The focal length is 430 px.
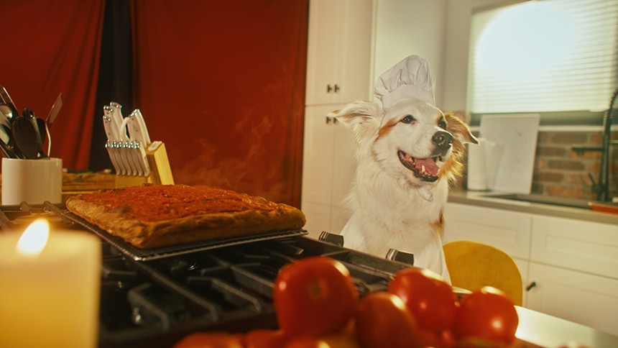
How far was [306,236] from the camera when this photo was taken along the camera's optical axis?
1.07 metres

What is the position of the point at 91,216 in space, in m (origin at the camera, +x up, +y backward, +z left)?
(-0.10, -1.02, 0.52)

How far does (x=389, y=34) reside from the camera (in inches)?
110

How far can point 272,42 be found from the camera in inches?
139

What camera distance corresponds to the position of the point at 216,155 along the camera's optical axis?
332 cm

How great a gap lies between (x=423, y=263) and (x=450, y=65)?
2220 mm

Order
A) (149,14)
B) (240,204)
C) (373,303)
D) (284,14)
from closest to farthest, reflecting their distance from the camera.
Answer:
(373,303) → (240,204) → (149,14) → (284,14)

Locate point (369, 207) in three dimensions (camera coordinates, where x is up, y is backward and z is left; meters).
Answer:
(-0.17, -2.14, -0.30)

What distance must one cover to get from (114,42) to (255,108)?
1148 mm

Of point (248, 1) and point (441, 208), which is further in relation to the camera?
point (248, 1)

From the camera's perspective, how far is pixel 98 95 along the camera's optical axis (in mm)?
2742

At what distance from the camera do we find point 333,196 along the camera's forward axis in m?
3.26

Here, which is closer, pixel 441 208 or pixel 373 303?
pixel 373 303

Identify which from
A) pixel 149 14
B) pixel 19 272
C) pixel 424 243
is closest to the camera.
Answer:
pixel 19 272

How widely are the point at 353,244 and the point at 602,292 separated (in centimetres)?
137

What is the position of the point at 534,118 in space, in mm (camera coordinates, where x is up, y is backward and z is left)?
(395, -3064, -1618)

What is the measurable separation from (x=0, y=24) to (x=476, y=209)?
298cm

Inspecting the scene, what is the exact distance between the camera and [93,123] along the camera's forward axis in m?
2.68

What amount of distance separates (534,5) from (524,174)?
1.23 metres

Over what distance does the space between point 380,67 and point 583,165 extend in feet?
5.10

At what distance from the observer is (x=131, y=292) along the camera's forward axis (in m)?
0.55

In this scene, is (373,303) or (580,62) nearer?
(373,303)

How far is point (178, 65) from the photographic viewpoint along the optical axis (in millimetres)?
3064
